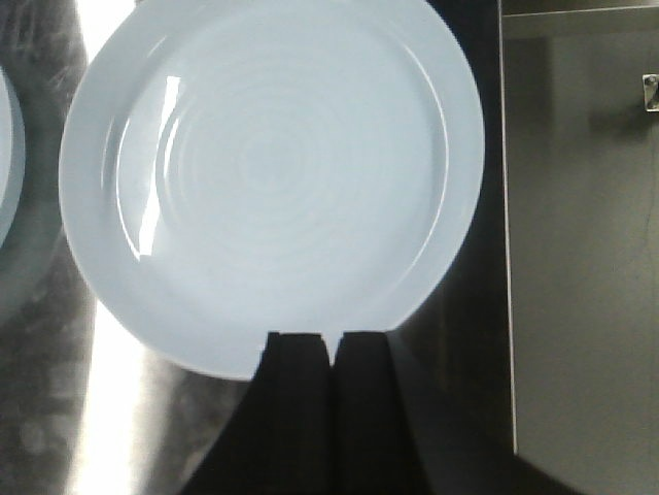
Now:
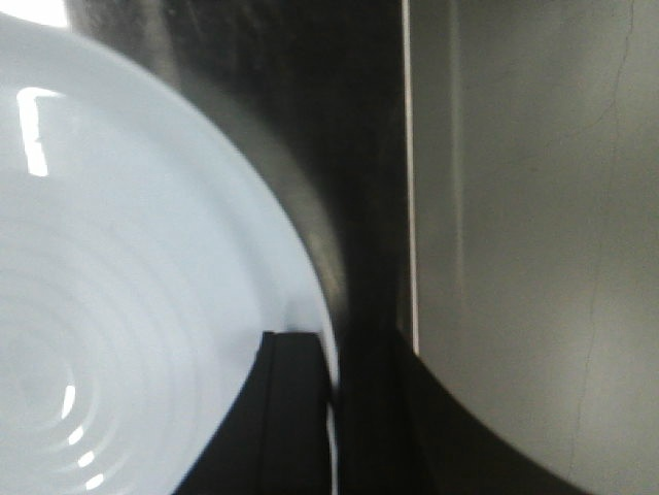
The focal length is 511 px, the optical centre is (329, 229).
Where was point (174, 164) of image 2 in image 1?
[374, 27]
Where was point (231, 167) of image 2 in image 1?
[407, 21]
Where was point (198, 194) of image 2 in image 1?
[385, 41]
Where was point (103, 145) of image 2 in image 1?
[335, 24]
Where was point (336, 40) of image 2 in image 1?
out of view
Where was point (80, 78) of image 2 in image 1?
out of view
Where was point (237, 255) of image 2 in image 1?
[402, 77]
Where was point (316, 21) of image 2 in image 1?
out of view
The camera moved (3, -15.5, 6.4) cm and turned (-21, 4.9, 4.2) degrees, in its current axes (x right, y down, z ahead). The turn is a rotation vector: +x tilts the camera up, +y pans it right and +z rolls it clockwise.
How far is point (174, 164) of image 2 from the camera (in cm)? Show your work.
In image 1: (374, 27)
Lens distortion: small
With the camera's turn undone = (374, 27) rotated by (21, -4.9, -4.2) degrees = (309, -241)
Shift in y = -241 - 164 = -405 px
Pixels from centre = -241 - 229 = -470 px
Depth = (focal length * move down - pixels from centre * move ahead) / shift = (511 * (-15.5) - (-470) * 6.4) / (-405) = (-7920.5 - (-3008)) / (-405) = -4912.5 / (-405) = 12.1 cm
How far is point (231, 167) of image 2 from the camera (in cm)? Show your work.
In image 1: (407, 21)
Lens distortion: small
With the camera's turn undone = (407, 21) rotated by (21, -4.9, -4.2) degrees = (350, -252)
Shift in y = -252 - 167 = -419 px
Pixels from centre = -252 - 229 = -481 px
Depth = (focal length * move down - pixels from centre * move ahead) / shift = (511 * (-15.5) - (-481) * 6.4) / (-419) = (-7920.5 - (-3078.4)) / (-419) = -4842.1 / (-419) = 11.6 cm
